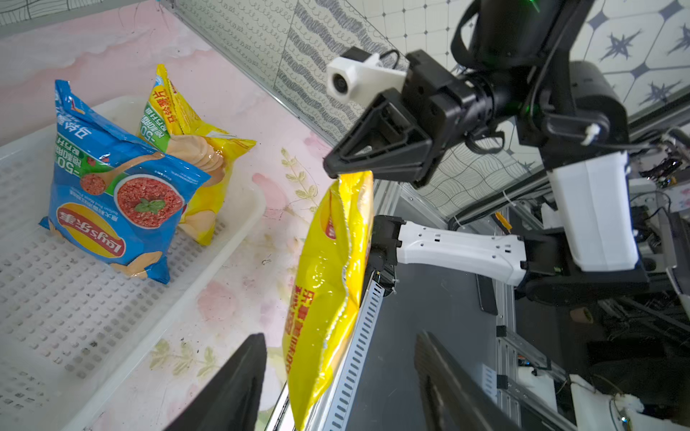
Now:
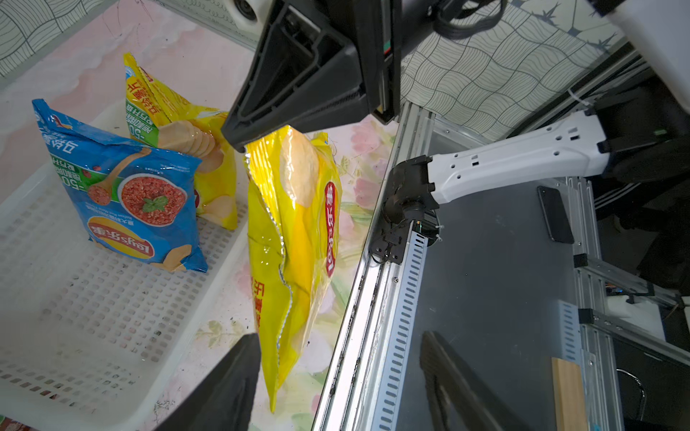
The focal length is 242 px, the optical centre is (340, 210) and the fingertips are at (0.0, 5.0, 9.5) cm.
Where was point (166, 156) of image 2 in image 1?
[179, 165]
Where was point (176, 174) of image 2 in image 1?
[184, 183]
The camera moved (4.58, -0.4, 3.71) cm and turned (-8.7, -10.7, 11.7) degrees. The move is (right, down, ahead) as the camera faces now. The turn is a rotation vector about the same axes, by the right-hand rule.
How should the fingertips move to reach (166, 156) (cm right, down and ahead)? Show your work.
Match in image 1: (179, 165)
Lens distortion: small
Without the rotation = (179, 165) rotated by (8.7, 10.7, -11.7) degrees = (225, 160)
Shift in x = 225 - 166 = 59 px
Pixels from centre = 225 - 340 = -115 px
Depth = (focal length * move right - pixels from centre * move ahead) / shift = (242 * 4.58 - (-115) * 3.71) / 59 = (1108.36 - (-426.65)) / 59 = 1535.01 / 59 = 26.0 cm
Right of the camera ~ -18.7 cm
Down from the camera ~ -5.4 cm
Offset = (right, down, depth) - fingertips = (-18.7, -5.4, 26.0) - (0.0, 5.0, 9.5) = (-18.7, -10.4, 16.5) cm
Would closing now pinch that exact spot? no
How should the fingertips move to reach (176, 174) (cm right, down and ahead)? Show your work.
Match in image 1: (184, 183)
Lens distortion: small
Without the rotation = (184, 183) rotated by (8.7, 10.7, -11.7) degrees = (234, 175)
Shift in x = 234 - 176 = 58 px
Pixels from centre = 234 - 340 = -106 px
Depth = (focal length * move right - pixels from centre * move ahead) / shift = (242 * 4.58 - (-106) * 3.71) / 58 = (1108.36 - (-393.26)) / 58 = 1501.62 / 58 = 25.9 cm
Right of the camera ~ -17.5 cm
Down from the camera ~ -3.6 cm
Offset = (right, down, depth) - fingertips = (-17.5, -3.6, 25.9) - (0.0, 5.0, 9.5) = (-17.5, -8.6, 16.4) cm
Would closing now pinch that exact spot? no
